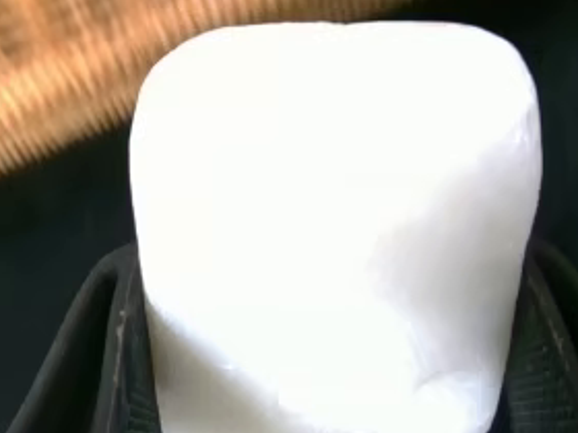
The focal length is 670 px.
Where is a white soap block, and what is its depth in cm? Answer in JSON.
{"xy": [335, 139], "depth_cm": 8.8}
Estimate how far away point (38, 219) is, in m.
0.206
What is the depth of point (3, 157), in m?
0.196
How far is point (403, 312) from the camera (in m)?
0.097
